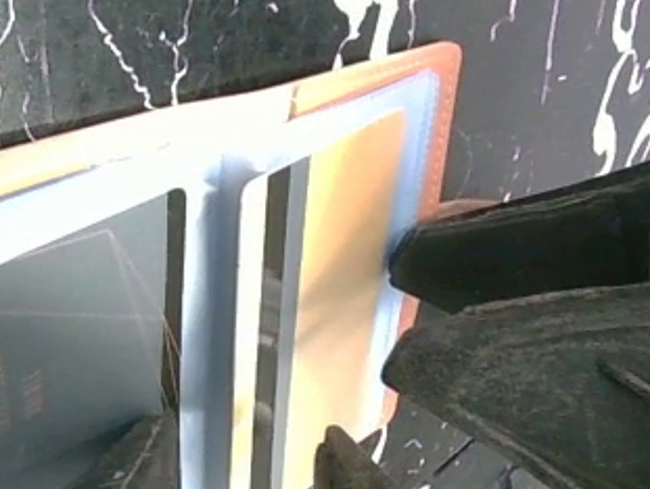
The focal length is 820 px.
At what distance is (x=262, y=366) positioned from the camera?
0.157 metres

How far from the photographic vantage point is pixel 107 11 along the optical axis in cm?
11.4

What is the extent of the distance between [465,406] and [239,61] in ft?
0.229

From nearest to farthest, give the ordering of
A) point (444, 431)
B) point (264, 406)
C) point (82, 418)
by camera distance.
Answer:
point (82, 418) < point (264, 406) < point (444, 431)

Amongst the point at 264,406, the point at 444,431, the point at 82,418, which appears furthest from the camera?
the point at 444,431

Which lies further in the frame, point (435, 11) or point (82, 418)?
point (435, 11)

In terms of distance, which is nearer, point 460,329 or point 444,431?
point 460,329

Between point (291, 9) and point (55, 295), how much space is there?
0.211 feet

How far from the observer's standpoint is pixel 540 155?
252 mm

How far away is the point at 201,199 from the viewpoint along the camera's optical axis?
13.0 centimetres

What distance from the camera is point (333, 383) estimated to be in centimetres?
18.7

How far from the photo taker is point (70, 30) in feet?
0.360

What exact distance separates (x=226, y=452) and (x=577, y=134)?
166 mm

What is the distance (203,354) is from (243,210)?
2.8cm

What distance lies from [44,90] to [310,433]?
105 mm

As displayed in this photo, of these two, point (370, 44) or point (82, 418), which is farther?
point (370, 44)

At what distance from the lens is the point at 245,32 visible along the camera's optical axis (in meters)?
0.136

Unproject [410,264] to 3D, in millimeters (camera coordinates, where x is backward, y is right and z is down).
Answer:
(-187, 19, 5)

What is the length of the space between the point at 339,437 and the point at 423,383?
0.019 metres

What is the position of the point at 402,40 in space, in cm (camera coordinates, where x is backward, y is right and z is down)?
(-17.3, 1.5, -4.1)

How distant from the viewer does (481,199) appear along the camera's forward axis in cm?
23.1

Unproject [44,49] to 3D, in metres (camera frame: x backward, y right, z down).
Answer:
(-0.108, -0.037, -0.026)

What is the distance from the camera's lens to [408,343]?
14.2 cm
